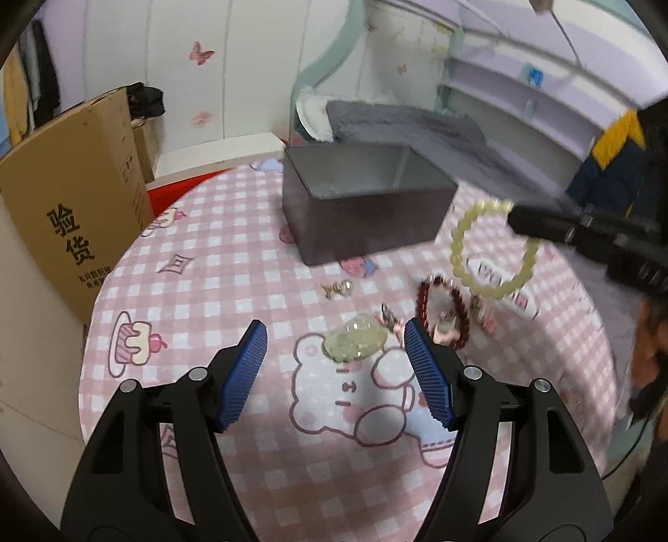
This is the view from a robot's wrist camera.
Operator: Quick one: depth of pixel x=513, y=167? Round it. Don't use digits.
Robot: One hundred ten centimetres.
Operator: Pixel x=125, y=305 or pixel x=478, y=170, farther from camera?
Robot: Pixel x=478, y=170.
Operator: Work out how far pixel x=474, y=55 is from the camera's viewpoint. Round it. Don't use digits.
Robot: One hundred twenty centimetres.
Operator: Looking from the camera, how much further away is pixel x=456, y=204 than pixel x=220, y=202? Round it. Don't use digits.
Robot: Seven centimetres.
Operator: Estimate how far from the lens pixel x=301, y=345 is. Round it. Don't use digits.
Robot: Sixteen centimetres.
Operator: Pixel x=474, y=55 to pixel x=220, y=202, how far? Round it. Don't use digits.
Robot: One hundred ninety-eight centimetres.
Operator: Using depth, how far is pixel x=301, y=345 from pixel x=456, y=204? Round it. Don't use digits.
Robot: Twenty-eight centimetres.
